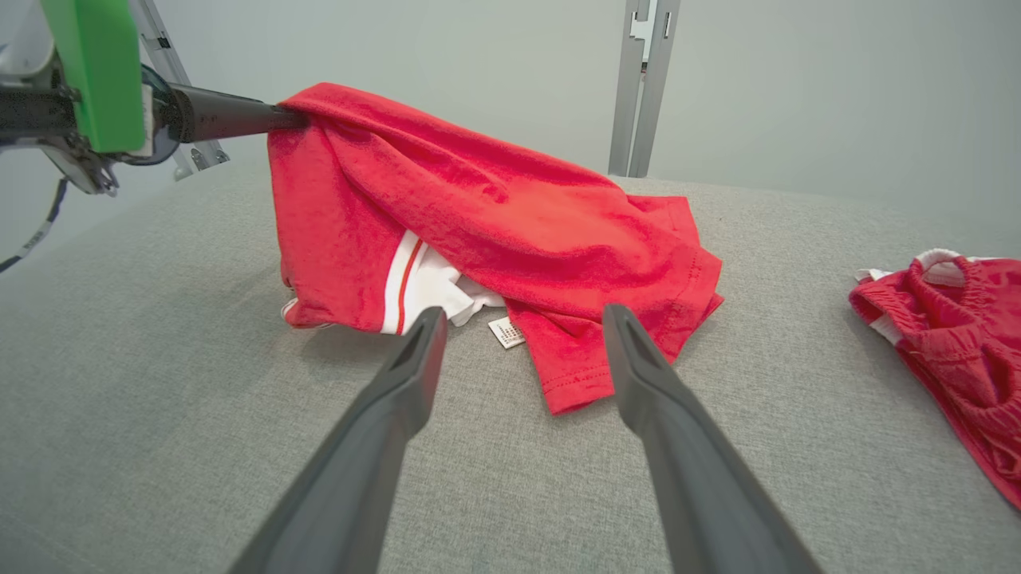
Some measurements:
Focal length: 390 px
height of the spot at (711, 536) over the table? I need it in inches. Roughly 5.6 inches
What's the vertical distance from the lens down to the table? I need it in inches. Roughly 8.2 inches
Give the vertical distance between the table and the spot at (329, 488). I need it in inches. Roughly 5.7 inches
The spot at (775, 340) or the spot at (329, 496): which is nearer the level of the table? The spot at (775, 340)
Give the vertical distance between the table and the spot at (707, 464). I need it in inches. Roughly 5.6 inches
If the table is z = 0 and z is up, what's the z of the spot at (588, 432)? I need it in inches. Roughly 0.0 inches
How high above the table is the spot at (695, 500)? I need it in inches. Roughly 5.6 inches
